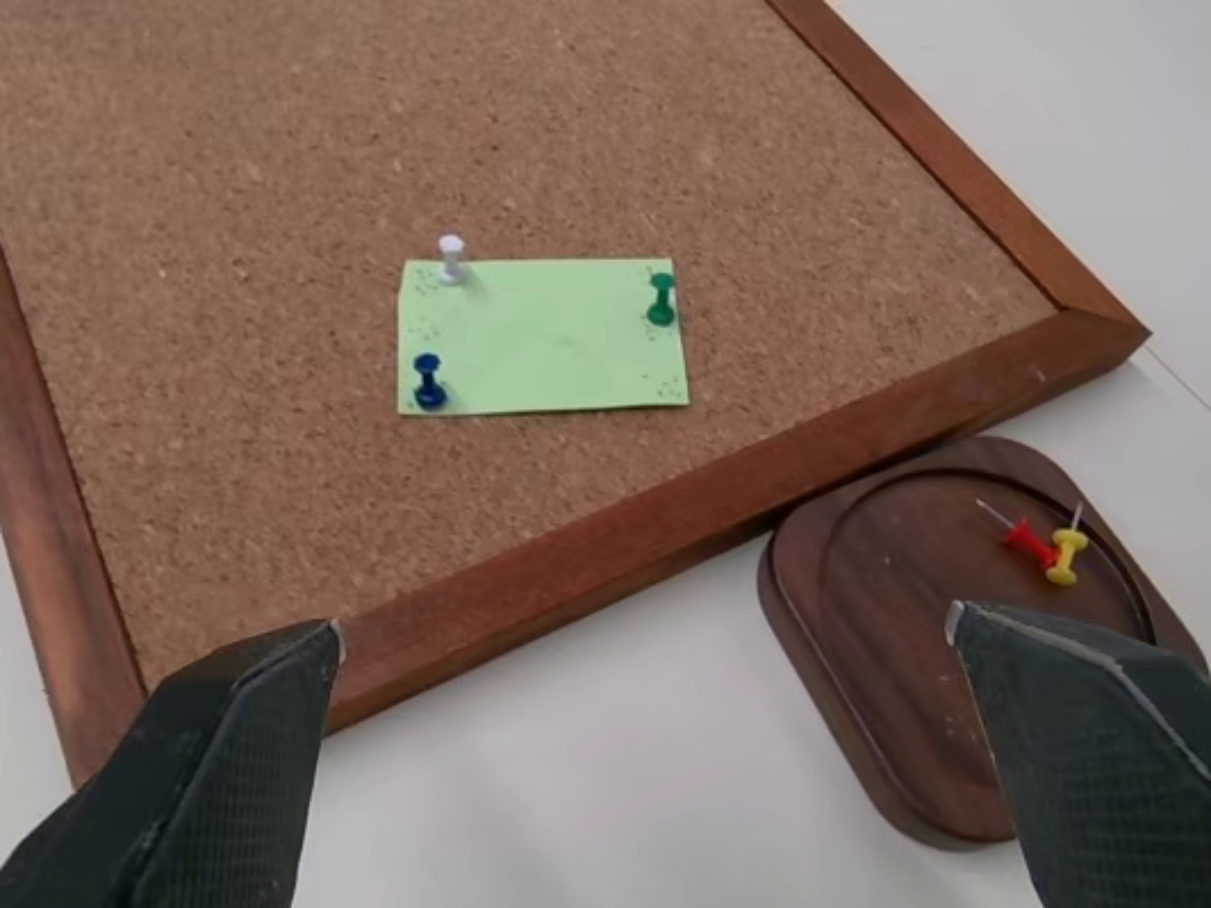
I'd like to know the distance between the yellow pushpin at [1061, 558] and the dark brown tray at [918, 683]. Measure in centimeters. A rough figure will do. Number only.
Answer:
5
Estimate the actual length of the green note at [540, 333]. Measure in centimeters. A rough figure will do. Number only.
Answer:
7
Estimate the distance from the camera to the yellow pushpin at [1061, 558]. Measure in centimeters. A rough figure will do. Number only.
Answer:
21
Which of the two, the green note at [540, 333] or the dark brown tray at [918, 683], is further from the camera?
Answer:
green note
